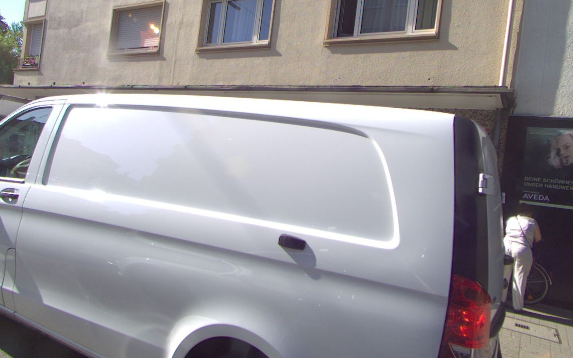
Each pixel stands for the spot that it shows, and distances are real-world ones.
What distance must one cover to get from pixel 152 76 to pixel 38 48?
267 inches

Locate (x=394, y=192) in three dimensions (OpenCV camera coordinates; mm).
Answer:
(410, 47, 1563)

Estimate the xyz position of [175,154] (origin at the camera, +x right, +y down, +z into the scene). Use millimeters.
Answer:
(-620, -131, 2276)

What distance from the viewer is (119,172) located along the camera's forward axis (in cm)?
242

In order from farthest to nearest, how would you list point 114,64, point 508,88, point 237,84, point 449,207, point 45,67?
point 45,67 > point 114,64 > point 237,84 > point 508,88 > point 449,207

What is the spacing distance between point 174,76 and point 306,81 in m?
4.06

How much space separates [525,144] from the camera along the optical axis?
6.58m

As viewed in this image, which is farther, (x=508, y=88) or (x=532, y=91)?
(x=532, y=91)

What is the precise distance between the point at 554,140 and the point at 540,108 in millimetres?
528

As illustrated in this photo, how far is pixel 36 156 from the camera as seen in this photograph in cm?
285

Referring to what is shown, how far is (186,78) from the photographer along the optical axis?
10594 millimetres

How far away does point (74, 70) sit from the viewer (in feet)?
43.4

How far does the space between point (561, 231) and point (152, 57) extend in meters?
10.2

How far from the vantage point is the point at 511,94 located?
5819 millimetres

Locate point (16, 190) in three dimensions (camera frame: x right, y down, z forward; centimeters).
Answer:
(-187, 7, 284)

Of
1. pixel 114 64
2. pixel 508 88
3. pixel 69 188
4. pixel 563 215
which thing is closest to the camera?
pixel 69 188

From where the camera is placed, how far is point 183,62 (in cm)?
1074

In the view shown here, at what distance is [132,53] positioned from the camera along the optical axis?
11707 millimetres

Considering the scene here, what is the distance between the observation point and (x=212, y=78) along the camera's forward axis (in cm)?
1018

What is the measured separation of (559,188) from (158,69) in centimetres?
963

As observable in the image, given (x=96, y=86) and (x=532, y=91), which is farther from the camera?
(x=96, y=86)

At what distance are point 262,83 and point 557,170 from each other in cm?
596

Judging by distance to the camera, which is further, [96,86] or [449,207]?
[96,86]
